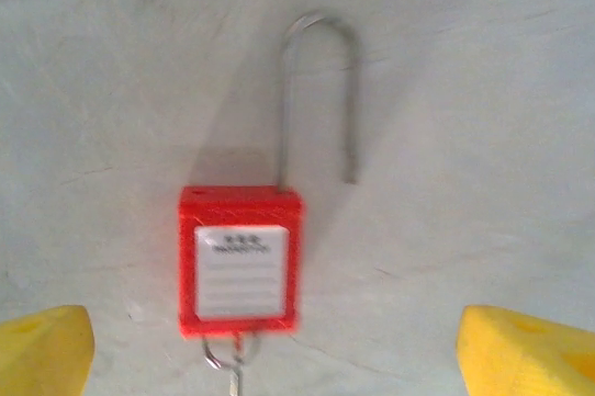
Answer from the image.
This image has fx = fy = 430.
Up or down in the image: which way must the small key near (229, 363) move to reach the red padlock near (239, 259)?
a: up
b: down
a
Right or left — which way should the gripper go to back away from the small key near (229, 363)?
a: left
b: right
b
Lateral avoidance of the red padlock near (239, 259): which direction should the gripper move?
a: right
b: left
a
